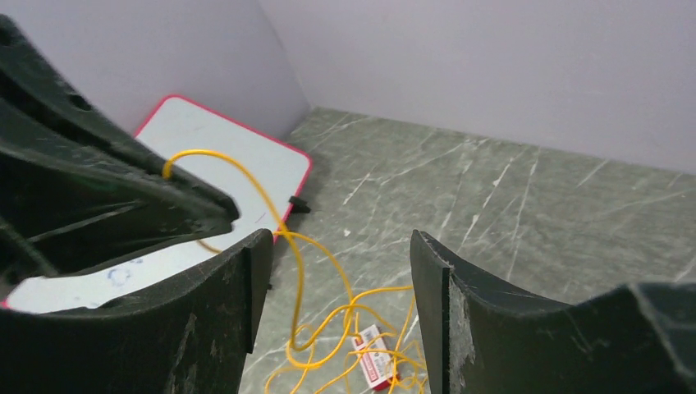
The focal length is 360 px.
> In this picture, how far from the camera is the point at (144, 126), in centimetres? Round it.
62 centimetres
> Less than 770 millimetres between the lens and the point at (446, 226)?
yes
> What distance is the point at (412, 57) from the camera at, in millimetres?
604 millimetres
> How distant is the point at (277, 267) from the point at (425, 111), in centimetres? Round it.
39 centimetres
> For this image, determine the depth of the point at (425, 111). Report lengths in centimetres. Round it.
68 centimetres
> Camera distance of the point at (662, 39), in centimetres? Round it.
37 centimetres
